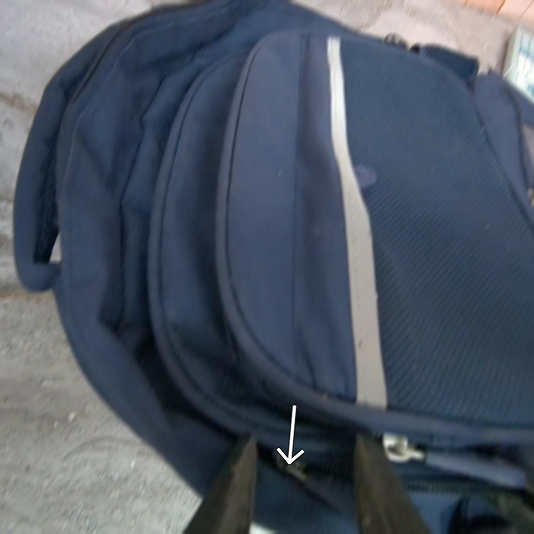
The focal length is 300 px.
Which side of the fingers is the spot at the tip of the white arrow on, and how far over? Left by 0.4 cm
